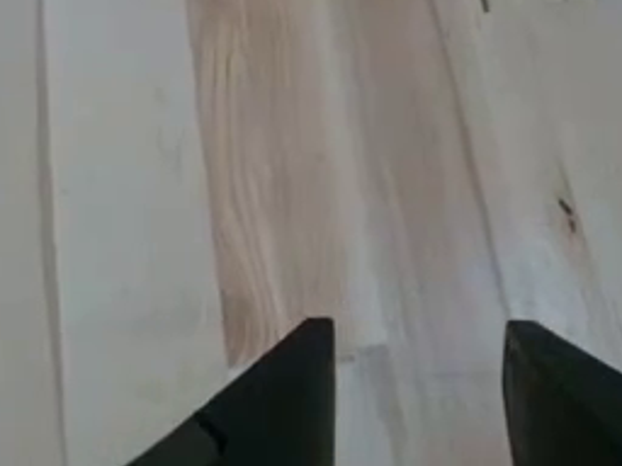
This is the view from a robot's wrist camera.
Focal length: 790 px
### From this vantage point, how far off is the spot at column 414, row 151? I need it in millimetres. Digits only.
231

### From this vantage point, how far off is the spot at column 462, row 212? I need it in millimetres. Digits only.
226

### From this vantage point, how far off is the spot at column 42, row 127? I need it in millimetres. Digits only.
233

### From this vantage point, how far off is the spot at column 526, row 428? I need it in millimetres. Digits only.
91

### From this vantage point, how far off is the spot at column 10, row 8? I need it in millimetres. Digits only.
246

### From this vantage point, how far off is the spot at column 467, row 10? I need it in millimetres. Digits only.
247

